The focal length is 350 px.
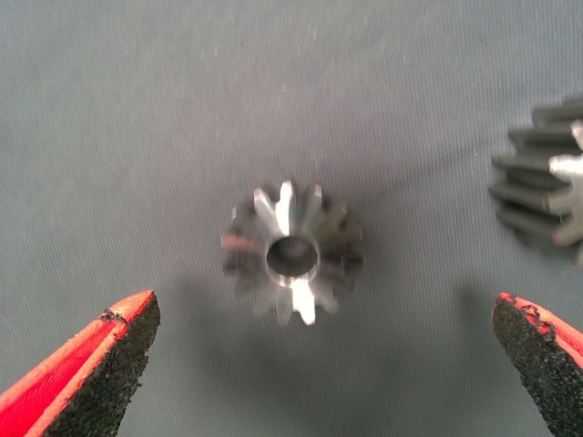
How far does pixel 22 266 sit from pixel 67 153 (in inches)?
1.87

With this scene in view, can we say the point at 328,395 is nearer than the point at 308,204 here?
No

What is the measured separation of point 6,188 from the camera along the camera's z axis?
12.3cm

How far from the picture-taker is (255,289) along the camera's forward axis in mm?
103

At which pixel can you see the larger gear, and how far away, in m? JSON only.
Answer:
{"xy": [291, 253], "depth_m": 0.112}

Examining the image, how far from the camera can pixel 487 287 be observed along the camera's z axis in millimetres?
128

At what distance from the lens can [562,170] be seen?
3.70 inches

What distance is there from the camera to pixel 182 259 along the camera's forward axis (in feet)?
0.418

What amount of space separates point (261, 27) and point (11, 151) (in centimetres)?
9.6

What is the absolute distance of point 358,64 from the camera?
0.370ft

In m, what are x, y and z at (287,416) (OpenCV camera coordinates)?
(-0.004, 0.082, 0.141)

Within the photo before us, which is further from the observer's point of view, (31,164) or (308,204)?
(31,164)

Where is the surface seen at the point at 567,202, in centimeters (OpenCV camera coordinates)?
(7.3, -0.3, 9.4)

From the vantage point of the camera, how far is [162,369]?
137mm

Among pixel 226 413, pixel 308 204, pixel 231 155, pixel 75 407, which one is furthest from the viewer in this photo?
pixel 226 413

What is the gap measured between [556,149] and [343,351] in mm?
99

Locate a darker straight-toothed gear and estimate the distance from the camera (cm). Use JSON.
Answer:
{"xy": [542, 181], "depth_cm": 10.2}

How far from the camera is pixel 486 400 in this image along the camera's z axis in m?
0.138

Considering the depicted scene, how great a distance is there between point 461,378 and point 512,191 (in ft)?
0.249
